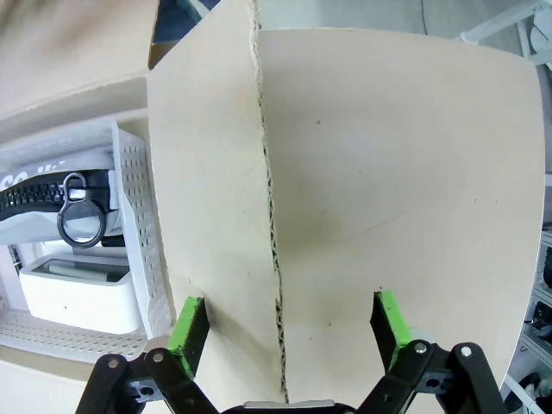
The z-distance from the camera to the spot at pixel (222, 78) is 11 centimetres.
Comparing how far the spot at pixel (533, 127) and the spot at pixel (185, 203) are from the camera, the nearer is the spot at pixel (185, 203).
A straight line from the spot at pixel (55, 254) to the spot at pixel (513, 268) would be 56 centimetres long.
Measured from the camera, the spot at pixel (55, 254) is 30 centimetres away.
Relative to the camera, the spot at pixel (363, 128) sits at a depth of 28 centimetres.
